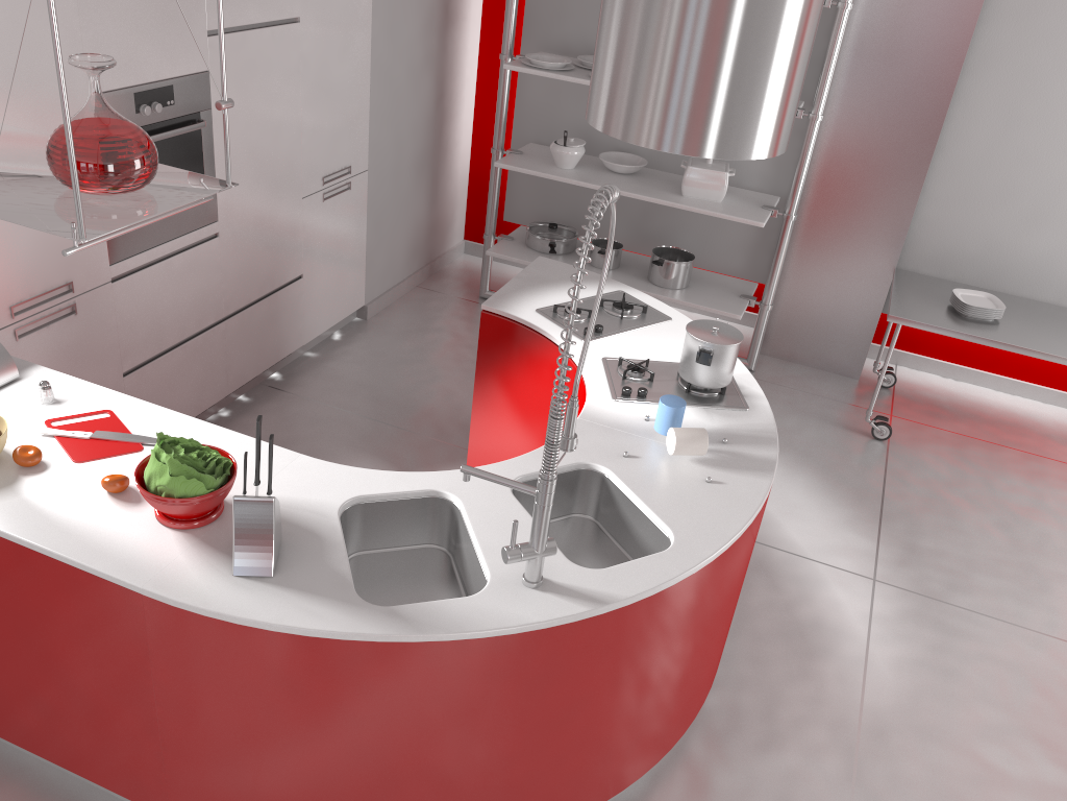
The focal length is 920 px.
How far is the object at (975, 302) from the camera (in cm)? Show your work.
Edges: (952, 294), (1004, 305)
Real span ≈ 26.1 cm
Span in pixels = sqrt((1004 - 952)^2 + (305 - 294)^2) = 53 px
Distance from the camera = focal length * real span / span in pixels = 920 * 26.1 / 53 = 453.1 cm
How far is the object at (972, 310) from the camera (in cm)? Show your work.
Edges: (950, 302), (1002, 317)
Real span ≈ 26.7 cm
Span in pixels = sqrt((1002 - 950)^2 + (317 - 302)^2) = 54 px
Distance from the camera = focal length * real span / span in pixels = 920 * 26.7 / 54 = 454.9 cm
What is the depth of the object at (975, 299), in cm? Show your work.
Edges: (953, 294), (1003, 304)
Real span ≈ 24.9 cm
Span in pixels = sqrt((1003 - 953)^2 + (304 - 294)^2) = 51 px
Distance from the camera = focal length * real span / span in pixels = 920 * 24.9 / 51 = 449.2 cm
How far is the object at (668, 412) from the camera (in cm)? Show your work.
Edges: (673, 394), (665, 435)
Real span ≈ 12.7 cm
Span in pixels = sqrt((673 - 665)^2 + (435 - 394)^2) = 42 px
Distance from the camera = focal length * real span / span in pixels = 920 * 12.7 / 42 = 278.2 cm
